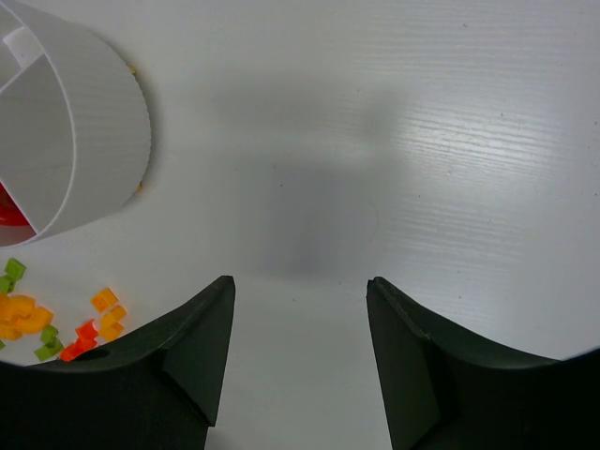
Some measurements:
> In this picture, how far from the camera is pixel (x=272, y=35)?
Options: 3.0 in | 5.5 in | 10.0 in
10.0 in
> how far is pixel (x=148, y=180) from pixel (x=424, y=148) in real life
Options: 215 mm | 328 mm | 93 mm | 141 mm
215 mm
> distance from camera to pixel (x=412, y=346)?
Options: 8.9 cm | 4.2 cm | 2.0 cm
8.9 cm
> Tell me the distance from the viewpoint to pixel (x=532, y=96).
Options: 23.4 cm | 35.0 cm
23.4 cm
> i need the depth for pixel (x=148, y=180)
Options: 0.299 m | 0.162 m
0.299 m
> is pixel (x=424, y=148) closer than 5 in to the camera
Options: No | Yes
No
